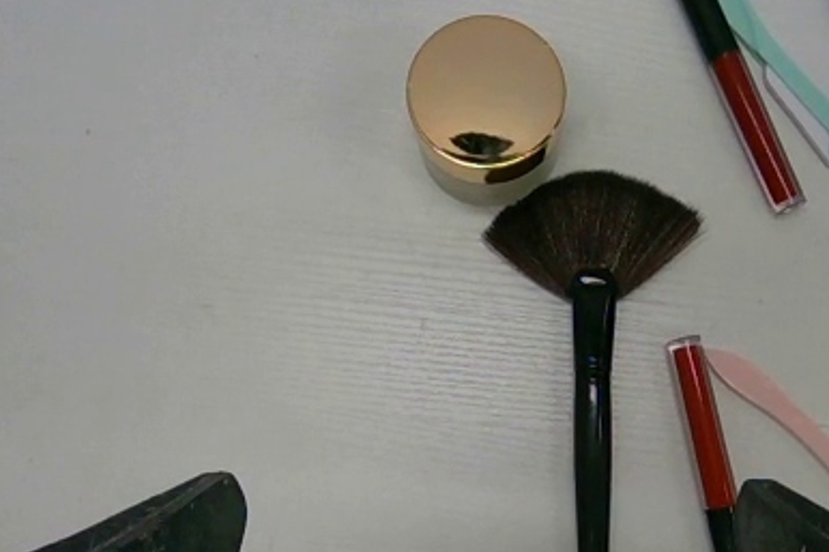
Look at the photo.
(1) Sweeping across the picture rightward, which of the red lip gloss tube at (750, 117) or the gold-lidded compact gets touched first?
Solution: the gold-lidded compact
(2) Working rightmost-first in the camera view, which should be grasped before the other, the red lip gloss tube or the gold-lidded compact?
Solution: the red lip gloss tube
